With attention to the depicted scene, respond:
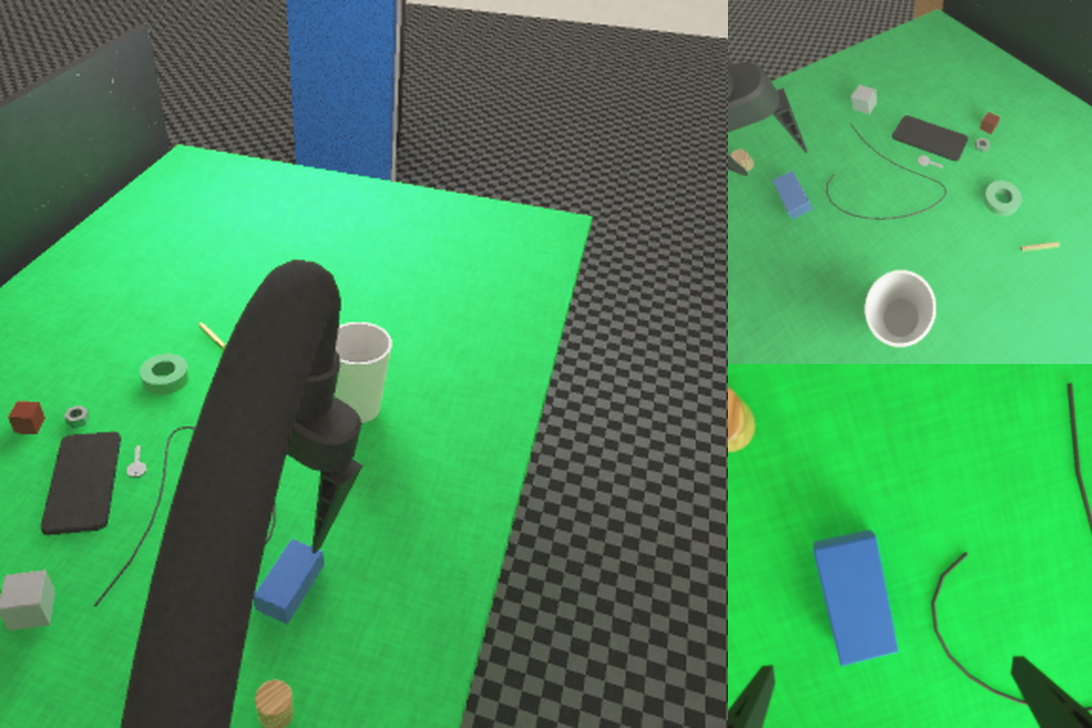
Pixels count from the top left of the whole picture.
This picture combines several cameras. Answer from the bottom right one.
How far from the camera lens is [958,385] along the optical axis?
217 mm

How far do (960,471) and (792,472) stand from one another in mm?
112

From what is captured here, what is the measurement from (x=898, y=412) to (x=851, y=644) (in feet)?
0.493

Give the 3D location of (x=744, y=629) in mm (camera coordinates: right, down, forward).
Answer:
(-112, 57, 211)

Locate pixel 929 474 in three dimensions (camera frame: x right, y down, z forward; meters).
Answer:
(0.012, -0.048, 0.223)

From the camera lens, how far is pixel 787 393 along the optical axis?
19.2cm

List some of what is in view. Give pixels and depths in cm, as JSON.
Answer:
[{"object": "block", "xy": [855, 595], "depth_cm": 19.8}]

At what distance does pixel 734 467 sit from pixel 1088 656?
0.299m

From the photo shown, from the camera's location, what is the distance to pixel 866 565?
196mm

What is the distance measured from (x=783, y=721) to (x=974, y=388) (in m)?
0.266

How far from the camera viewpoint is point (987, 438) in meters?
0.228

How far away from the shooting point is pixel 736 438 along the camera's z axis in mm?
166

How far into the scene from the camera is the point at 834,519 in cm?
21.3

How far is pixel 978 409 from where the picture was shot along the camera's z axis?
0.223 m

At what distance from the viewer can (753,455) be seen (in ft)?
0.632
